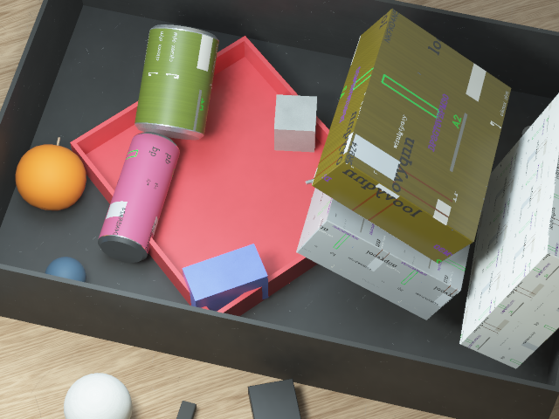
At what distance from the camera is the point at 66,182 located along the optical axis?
1622mm

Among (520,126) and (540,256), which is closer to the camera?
(540,256)

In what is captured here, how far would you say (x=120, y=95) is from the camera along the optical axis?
1.74 m

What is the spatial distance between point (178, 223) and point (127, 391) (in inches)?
8.46

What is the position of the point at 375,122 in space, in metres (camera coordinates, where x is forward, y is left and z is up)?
(1.475, -0.090, 0.082)

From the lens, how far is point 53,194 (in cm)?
162.1

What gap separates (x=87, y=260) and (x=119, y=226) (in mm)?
68

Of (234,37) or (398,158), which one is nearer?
(398,158)

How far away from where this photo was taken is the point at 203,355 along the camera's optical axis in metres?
1.58

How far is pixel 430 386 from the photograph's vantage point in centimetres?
150.8

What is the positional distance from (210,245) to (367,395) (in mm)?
233

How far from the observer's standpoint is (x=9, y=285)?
154.3cm

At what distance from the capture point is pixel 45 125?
1.73 metres

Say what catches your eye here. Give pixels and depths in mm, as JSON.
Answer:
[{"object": "can", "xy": [139, 197], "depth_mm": 1618}]

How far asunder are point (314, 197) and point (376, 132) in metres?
0.13

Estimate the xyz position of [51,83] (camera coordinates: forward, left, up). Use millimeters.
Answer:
(1740, 253, 140)

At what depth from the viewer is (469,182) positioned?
150.8 centimetres

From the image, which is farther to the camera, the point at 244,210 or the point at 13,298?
the point at 244,210
